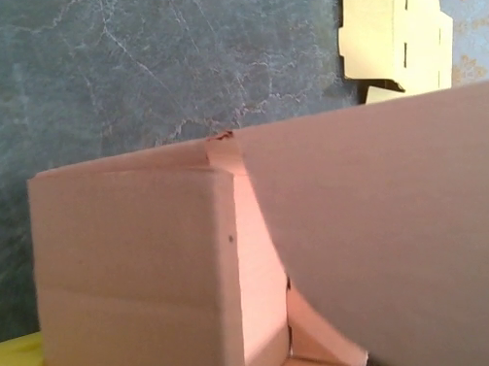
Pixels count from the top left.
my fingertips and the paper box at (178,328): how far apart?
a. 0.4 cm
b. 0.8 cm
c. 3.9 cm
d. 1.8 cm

c

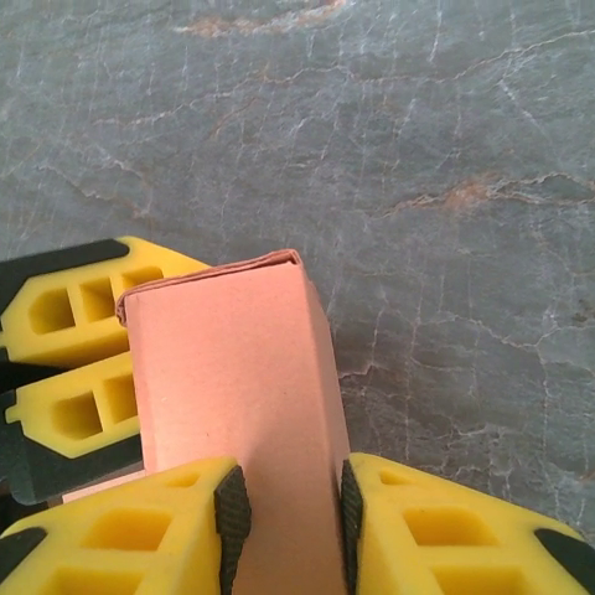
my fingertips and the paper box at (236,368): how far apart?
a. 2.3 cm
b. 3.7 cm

a

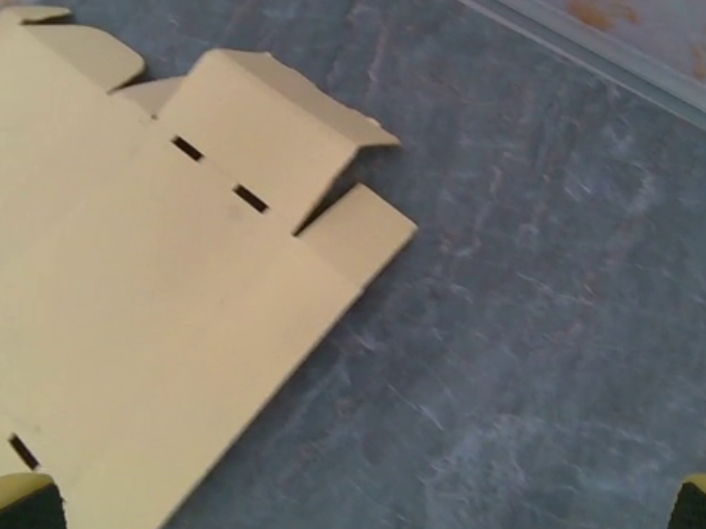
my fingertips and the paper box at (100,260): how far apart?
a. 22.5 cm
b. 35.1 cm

a

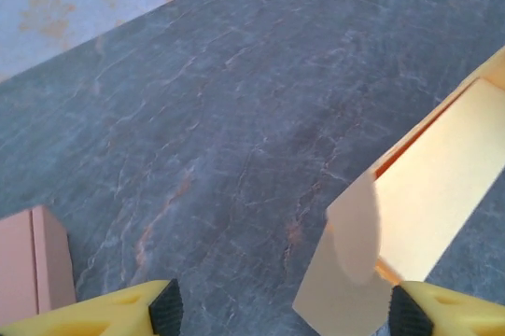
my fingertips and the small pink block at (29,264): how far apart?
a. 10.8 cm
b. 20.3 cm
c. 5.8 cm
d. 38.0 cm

b

